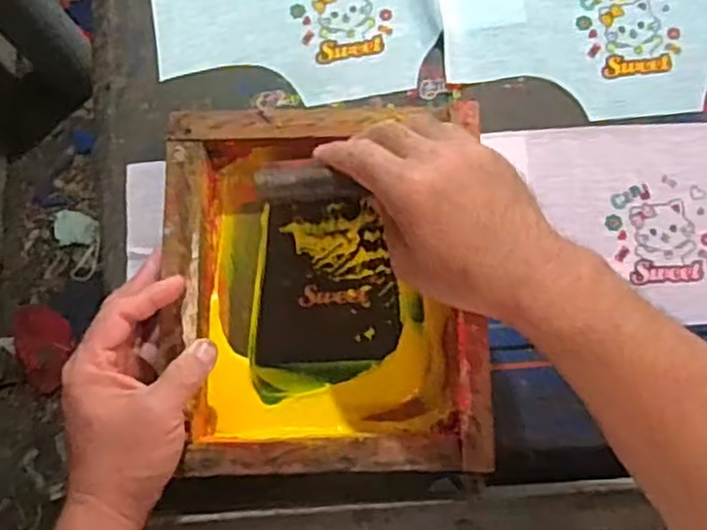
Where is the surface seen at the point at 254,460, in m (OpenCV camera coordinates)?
(-0.066, 0.131, 0.484)

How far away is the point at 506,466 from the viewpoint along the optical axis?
1.770ft

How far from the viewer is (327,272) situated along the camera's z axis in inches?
21.58

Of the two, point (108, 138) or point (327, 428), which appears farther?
point (108, 138)

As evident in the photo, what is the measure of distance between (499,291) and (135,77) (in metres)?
0.35

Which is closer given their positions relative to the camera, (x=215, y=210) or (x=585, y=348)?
(x=585, y=348)

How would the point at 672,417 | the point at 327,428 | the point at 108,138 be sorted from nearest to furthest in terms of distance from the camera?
the point at 672,417 < the point at 327,428 < the point at 108,138

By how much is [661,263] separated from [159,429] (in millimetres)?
379

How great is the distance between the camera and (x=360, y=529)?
1.705 ft

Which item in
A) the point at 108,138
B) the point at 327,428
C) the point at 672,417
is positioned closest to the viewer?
the point at 672,417

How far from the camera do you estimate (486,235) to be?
1.320 ft

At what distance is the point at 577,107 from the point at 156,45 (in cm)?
34.0

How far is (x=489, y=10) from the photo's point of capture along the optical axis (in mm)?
581

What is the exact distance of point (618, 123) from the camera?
564mm

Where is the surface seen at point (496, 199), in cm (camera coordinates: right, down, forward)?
(8.1, -3.7, 41.2)

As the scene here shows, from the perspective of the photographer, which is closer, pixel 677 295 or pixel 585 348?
pixel 585 348

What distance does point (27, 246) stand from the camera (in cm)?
157.9

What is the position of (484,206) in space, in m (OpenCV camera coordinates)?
(0.074, -0.033, 0.407)

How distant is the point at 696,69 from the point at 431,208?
303 millimetres

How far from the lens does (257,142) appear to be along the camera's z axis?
528mm

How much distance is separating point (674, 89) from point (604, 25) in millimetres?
75

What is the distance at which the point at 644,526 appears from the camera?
0.48 m

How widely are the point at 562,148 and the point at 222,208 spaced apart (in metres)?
0.27
